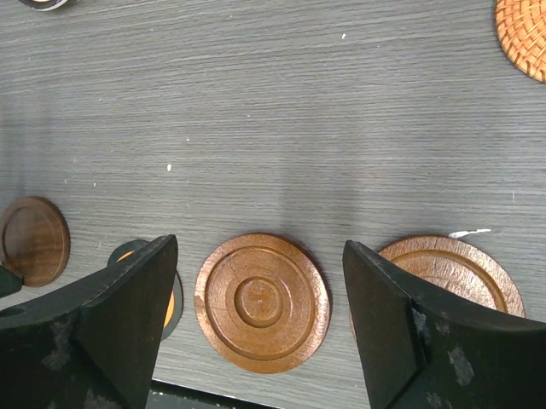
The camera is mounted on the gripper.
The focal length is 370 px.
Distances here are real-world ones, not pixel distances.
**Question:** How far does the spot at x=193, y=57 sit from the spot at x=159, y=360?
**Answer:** 264 mm

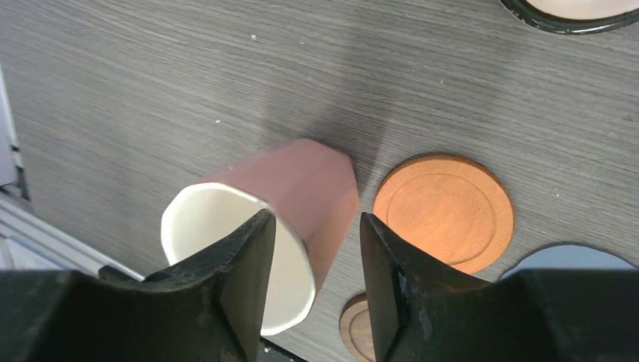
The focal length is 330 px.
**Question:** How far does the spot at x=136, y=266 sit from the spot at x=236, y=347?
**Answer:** 364 mm

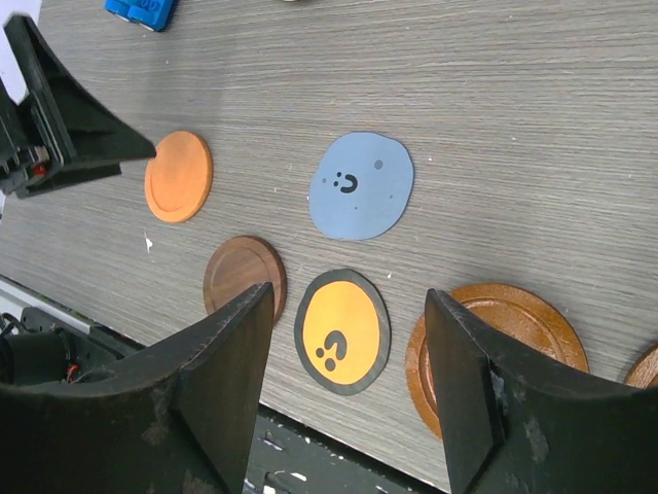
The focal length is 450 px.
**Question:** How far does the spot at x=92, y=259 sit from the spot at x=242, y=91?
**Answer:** 266 mm

